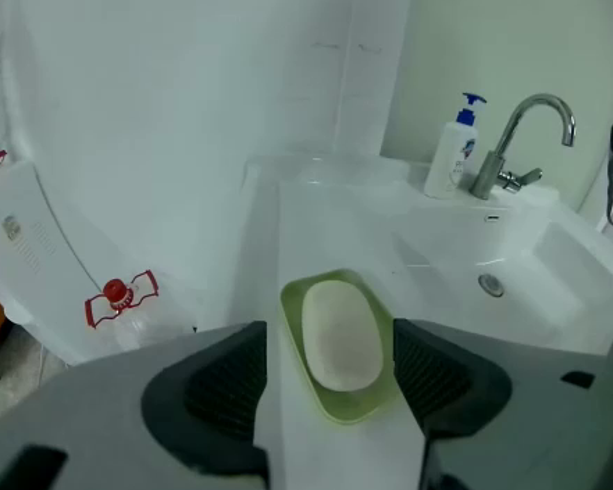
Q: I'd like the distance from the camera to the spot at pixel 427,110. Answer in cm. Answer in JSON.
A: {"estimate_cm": 44.3}
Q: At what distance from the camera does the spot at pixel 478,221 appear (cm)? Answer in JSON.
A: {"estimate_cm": 37.0}
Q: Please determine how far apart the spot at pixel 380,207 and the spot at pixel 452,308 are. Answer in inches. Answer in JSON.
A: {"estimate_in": 9.6}
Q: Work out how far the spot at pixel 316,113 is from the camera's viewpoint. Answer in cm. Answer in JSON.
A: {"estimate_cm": 33.4}
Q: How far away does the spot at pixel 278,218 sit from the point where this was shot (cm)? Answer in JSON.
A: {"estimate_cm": 30.2}
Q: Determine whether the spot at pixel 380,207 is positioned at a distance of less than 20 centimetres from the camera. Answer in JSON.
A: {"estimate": false}
